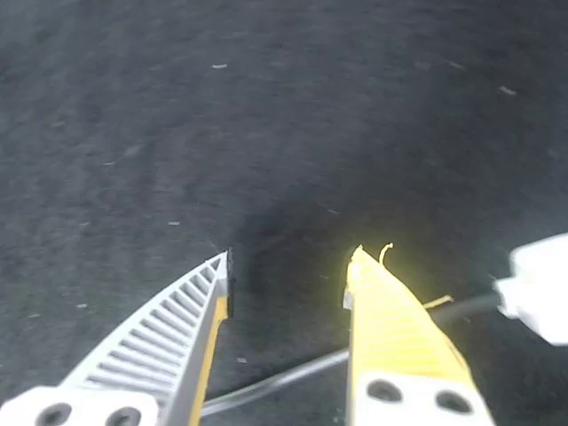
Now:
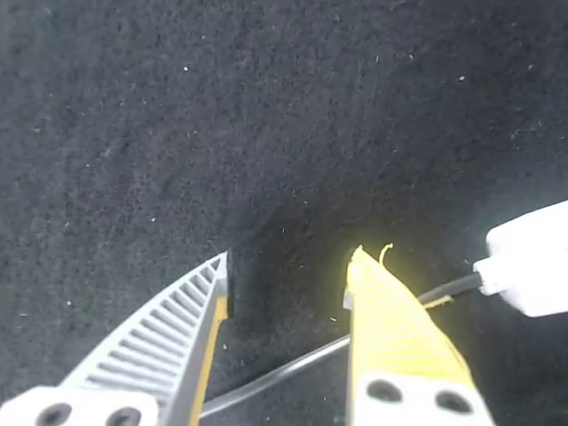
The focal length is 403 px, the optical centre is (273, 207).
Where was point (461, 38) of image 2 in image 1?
[503, 50]
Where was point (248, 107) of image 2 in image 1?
[281, 111]
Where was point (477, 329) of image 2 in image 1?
[500, 347]
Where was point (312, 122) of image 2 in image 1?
[346, 129]
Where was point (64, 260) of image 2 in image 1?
[80, 261]
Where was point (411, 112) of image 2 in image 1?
[448, 123]
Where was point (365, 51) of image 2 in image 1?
[404, 58]
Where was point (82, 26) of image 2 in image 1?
[110, 15]
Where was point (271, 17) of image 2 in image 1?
[309, 17]
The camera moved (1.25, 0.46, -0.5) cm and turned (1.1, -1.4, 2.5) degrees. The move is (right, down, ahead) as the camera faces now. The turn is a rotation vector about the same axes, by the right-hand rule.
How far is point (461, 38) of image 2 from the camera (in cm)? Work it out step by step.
Match in image 1: (503, 50)
Lens distortion: small
With the camera's turn undone = (503, 50) rotated by (-1.1, 1.4, -2.5) degrees = (507, 47)
Parallax in x = 507 - 461 = 46 px
Pixels from centre = 507 - 273 = 234 px
Depth = (focal length · move right - pixels from centre · move ahead) / parallax = (403 · 1.25 - 234 · (-0.5)) / 46 = (503.75 - (-117)) / 46 = 620.75 / 46 = 13.5 cm
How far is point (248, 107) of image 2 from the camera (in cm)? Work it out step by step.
Match in image 1: (281, 111)
Lens distortion: small
With the camera's turn undone = (281, 111) rotated by (-1.1, 1.4, -2.5) degrees = (287, 119)
Parallax in x = 287 - 248 = 39 px
Pixels from centre = 287 - 273 = 14 px
Depth = (focal length · move right - pixels from centre · move ahead) / parallax = (403 · 1.25 - 14 · (-0.5)) / 39 = (503.75 - (-7)) / 39 = 510.75 / 39 = 13.1 cm
